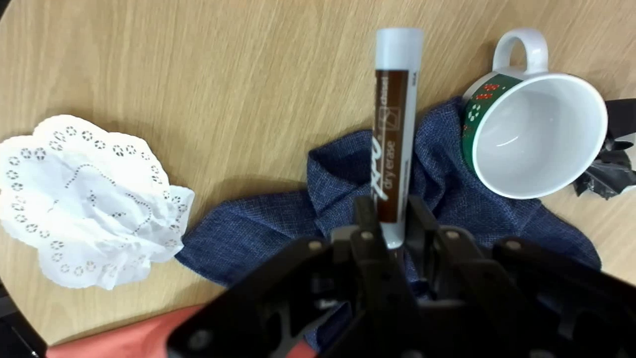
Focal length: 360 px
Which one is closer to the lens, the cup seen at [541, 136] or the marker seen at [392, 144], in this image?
the marker
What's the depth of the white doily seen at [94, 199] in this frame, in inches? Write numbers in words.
seventeen inches
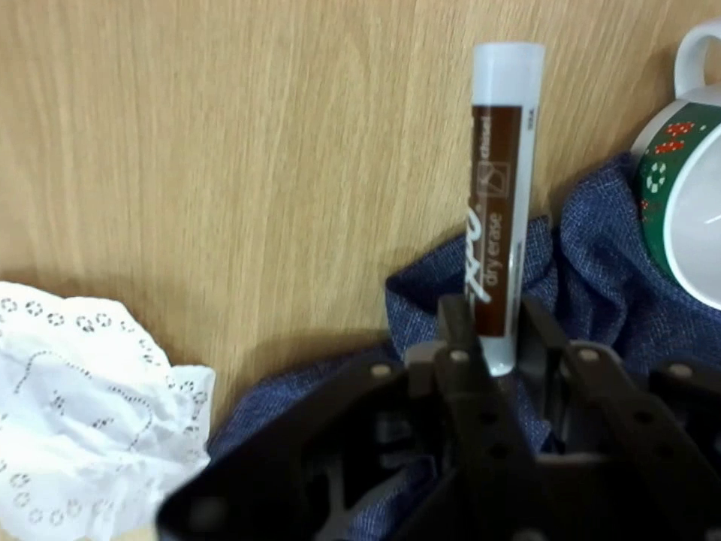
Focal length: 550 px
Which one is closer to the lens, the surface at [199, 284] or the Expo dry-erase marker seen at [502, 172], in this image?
the Expo dry-erase marker seen at [502, 172]
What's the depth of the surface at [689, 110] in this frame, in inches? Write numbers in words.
eleven inches
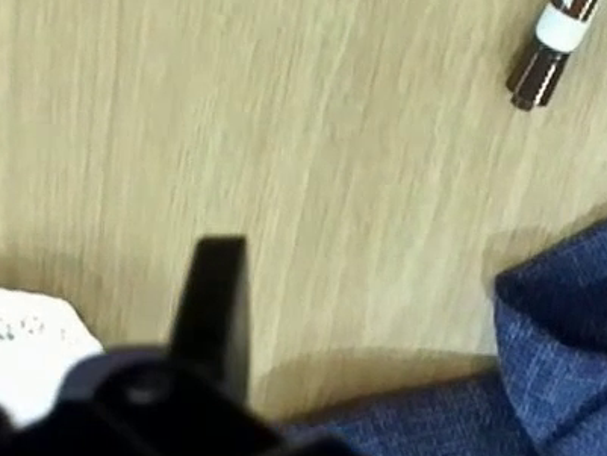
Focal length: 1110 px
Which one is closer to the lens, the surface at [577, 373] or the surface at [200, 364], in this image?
the surface at [200, 364]
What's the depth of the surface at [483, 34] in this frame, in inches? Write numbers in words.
sixteen inches
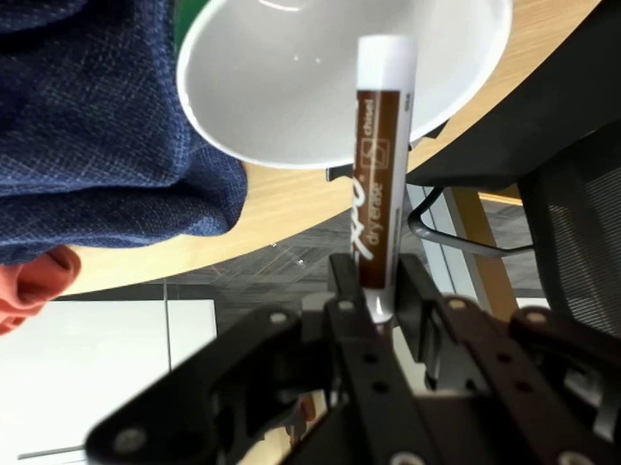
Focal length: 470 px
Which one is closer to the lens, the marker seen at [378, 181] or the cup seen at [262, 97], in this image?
the marker
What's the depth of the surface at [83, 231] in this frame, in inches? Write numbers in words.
twelve inches
